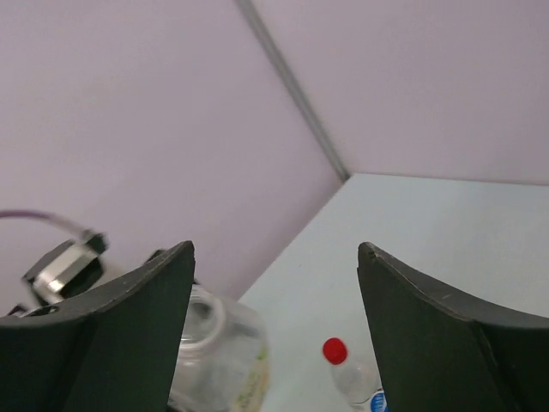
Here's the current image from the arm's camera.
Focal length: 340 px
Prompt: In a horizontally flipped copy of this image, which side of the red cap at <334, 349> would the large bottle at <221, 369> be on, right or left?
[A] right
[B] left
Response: A

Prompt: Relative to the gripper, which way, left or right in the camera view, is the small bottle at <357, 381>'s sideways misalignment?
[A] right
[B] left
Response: A

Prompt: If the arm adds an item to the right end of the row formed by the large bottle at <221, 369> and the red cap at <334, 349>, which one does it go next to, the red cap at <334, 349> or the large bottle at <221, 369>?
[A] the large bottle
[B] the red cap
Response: B

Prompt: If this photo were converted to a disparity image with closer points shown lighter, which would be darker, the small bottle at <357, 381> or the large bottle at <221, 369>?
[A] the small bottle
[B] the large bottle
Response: A

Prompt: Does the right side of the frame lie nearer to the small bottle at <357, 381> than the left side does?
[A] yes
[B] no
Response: A

